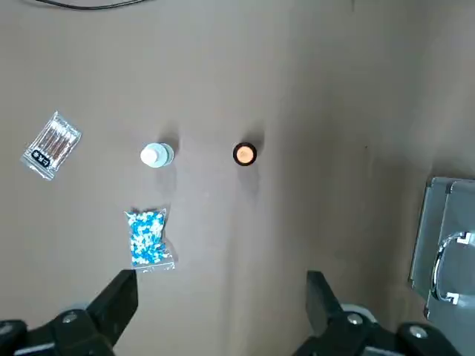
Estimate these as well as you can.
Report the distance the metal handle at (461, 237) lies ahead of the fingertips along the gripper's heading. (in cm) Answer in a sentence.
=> The axial distance from the jaws to the metal handle at (461, 237) is 26.8 centimeters.
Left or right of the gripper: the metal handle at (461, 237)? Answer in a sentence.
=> To grasp the metal handle at (461, 237), the jaws have to slide right.
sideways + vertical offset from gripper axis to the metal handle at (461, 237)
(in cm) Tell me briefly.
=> It's 33.5 centimeters to the right and 6.6 centimeters down.
